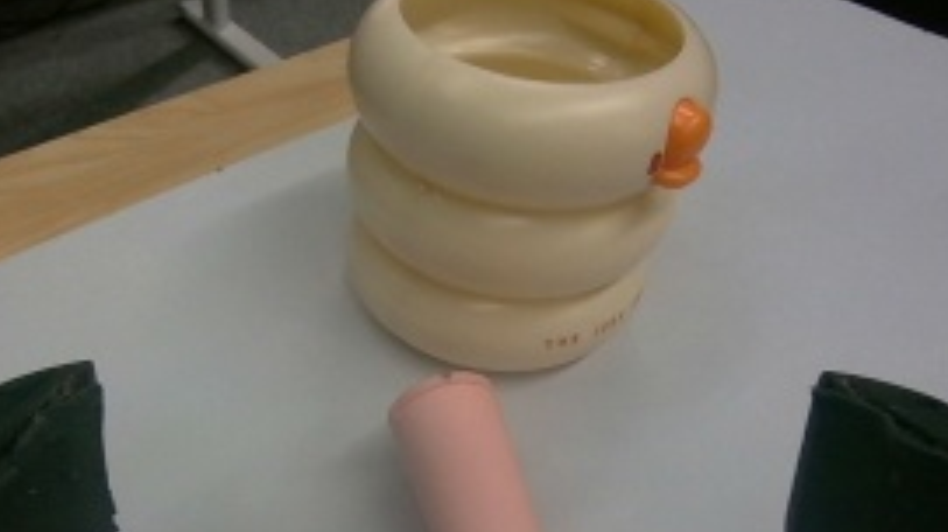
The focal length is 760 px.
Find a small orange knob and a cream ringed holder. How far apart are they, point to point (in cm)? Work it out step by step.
Small orange knob: pixel (683, 138), depth ≈ 18.8 cm
Cream ringed holder: pixel (529, 152), depth ≈ 18.5 cm
Offset in the image plane ≈ 3.9 cm
Depth offset = 18.8 - 18.5 = 0.3 cm
Total distance = √(offset in the image plane² + depth offset²) = √(3.9² + 0.3²) = 3.9 cm
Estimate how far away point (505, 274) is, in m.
0.214
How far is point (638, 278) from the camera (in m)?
0.243
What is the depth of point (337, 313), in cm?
26.7
